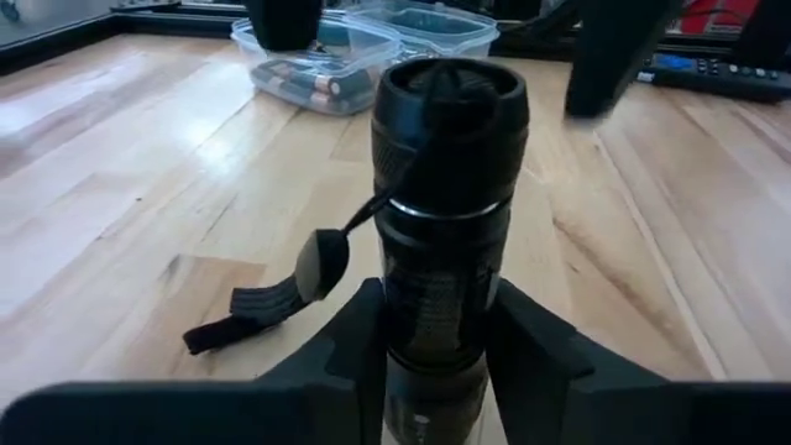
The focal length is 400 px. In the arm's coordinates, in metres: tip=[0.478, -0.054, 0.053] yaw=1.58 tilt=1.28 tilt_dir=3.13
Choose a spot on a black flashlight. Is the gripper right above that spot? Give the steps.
Black flashlight: pixel (448, 211)
Where the gripper would land: (436, 296)
Error right in the image ≈ -0.005 m, ignoring height (the point only appears right of the landing spot because of the viewpoint)
Error up in the image ≈ -0.022 m, ignoring height (the point only appears above the landing spot because of the viewpoint)
Image right, in the arm's axes = (cos(yaw), sin(yaw)) = (cos(1.58), sin(1.58)) = (-0.009, 1.000)
Image up, in the arm's axes = (-sin(yaw), cos(yaw)) = (-1.000, -0.009)
Move = error right × image right + error up × image up = -0.005 × (-0.009, 1.000) + (-0.022) × (-1.000, -0.009) = (0.022, -0.005) m
Target = tip + move = (0.478, -0.054) + (0.022, -0.005) = (0.500, -0.059) m
Distance to move = √(0.022² + (-0.005)²) = 0.023 m
Lined up (within 0.02 m)? 0.023 ≥ 0.02, so no
